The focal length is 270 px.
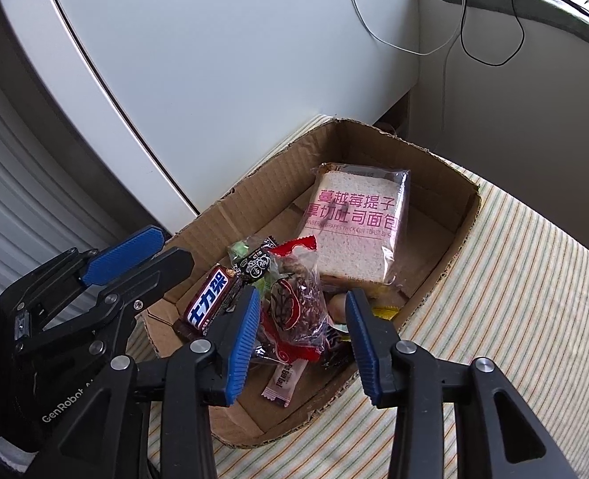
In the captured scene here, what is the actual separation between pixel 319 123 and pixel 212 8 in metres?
0.224

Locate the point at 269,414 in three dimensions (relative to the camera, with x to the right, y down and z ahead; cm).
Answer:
(-2.0, 13.7, 18.2)

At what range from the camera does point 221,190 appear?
1.075 ft

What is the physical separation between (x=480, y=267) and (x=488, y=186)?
101 millimetres

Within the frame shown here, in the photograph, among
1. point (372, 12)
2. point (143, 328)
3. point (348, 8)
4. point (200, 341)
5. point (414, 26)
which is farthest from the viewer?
point (414, 26)

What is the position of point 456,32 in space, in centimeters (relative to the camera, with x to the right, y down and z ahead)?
(34.4, -43.3, 37.3)

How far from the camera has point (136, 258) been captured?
14.3cm

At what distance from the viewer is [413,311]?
0.477 ft

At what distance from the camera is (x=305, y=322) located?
166 millimetres

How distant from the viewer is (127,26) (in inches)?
5.53

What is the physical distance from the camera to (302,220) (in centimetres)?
22.8

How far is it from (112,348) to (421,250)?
0.234 meters

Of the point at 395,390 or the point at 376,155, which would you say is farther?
the point at 376,155

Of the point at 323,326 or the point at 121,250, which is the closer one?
the point at 121,250

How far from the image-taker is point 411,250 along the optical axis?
22.7 cm

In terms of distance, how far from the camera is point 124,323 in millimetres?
96

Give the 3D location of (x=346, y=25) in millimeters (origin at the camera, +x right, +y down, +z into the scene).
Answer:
(77, -318, 310)

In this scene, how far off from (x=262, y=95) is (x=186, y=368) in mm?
309

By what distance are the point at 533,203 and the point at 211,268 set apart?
0.766 metres

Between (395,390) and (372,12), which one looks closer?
(395,390)

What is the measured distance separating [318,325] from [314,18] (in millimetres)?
357

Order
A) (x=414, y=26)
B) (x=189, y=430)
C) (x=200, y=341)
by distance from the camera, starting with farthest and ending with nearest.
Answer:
1. (x=414, y=26)
2. (x=200, y=341)
3. (x=189, y=430)

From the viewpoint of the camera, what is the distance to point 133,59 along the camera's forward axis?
16.5 centimetres
